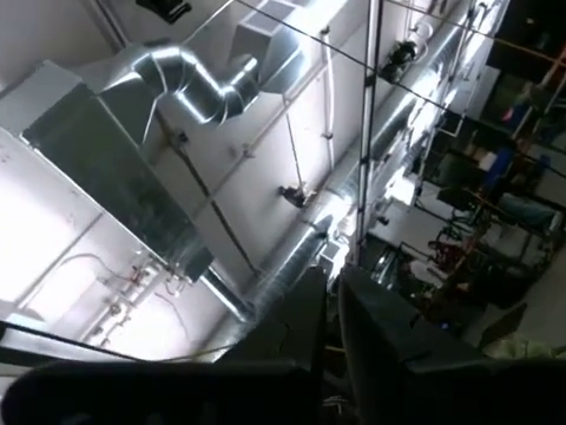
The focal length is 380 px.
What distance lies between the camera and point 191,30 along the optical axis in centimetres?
230.9

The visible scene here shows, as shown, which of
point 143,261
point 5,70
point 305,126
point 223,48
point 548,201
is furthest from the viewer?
point 548,201

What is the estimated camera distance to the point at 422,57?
13.242 ft

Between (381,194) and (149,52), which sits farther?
(381,194)

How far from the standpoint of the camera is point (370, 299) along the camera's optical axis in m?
0.08

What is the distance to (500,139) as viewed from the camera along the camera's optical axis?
426.7 cm

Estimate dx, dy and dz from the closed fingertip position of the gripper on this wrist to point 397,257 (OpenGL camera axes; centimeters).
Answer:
(143.8, -55.5, -466.9)

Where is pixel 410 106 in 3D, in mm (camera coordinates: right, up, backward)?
(1501, 1235, -4432)

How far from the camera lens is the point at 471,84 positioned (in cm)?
434.8

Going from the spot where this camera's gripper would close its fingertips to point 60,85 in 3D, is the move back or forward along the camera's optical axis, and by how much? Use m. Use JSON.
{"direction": "forward", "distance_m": 1.526}

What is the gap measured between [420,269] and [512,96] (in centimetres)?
223.9

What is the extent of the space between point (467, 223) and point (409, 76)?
1840mm

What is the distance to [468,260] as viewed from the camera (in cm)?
443.7

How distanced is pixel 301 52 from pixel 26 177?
1.92 metres

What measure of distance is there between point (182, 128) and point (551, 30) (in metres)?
2.77

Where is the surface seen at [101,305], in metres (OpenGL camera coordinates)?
(-1.247, -0.640, -2.688)

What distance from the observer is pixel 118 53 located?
2.06 meters

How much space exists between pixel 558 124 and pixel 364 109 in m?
2.17

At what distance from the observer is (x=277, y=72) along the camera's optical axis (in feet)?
8.84

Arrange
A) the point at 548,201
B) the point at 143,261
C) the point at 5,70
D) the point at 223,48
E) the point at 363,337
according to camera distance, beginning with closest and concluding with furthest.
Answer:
the point at 363,337 < the point at 5,70 < the point at 223,48 < the point at 143,261 < the point at 548,201

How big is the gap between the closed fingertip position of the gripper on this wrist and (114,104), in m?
1.98

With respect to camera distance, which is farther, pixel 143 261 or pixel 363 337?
pixel 143 261

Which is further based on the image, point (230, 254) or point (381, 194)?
point (381, 194)

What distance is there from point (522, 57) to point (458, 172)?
1642 millimetres

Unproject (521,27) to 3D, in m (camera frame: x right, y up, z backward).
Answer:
(1.866, 1.442, -2.897)

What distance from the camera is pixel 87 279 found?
2.52 metres

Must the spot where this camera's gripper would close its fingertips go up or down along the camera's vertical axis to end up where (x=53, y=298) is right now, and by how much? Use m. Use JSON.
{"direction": "down", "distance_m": 0.505}
